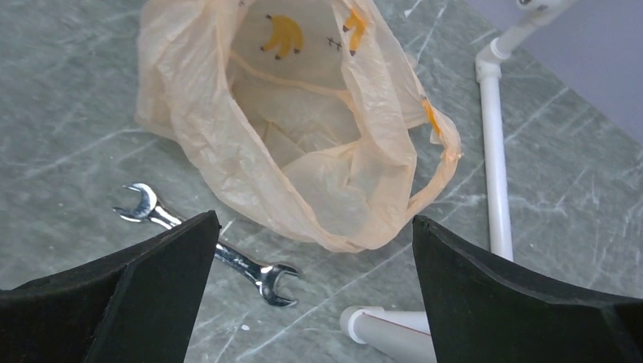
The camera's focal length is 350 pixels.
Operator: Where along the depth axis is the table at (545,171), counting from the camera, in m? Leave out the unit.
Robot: 0.510
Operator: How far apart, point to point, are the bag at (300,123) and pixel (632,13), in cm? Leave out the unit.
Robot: 44.5
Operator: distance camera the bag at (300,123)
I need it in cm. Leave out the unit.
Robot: 44.6
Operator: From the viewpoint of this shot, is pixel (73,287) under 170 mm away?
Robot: yes
